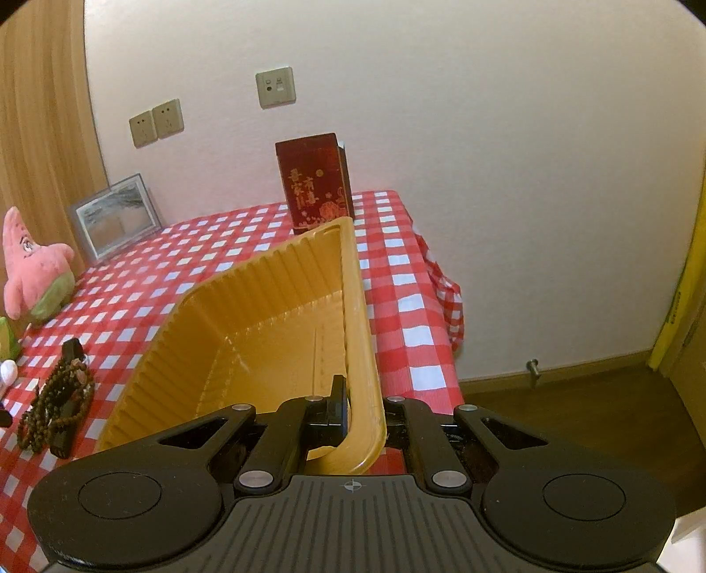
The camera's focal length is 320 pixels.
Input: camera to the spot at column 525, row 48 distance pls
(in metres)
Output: 0.509 m
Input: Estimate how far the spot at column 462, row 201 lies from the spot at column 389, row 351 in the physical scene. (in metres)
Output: 0.586 m
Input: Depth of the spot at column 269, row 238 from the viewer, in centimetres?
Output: 57.8 cm
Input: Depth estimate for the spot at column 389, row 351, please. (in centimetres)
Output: 29.9 cm
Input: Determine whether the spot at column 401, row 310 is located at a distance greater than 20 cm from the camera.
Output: yes
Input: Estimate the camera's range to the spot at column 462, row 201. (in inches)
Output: 29.4 in
